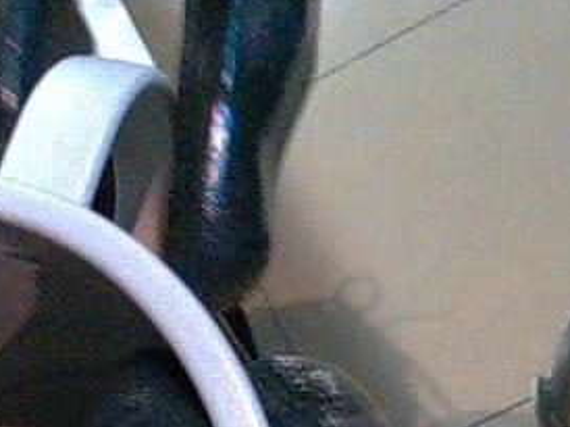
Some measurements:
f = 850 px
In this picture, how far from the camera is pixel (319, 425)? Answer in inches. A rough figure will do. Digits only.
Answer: 3
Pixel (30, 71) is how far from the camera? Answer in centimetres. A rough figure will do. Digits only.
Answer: 13
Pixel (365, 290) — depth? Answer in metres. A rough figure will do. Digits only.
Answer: 0.85
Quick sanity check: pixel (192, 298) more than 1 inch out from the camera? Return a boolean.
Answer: true
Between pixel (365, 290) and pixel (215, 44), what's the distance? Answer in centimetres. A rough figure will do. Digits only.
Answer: 74
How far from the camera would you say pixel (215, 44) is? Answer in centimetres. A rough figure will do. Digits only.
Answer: 12
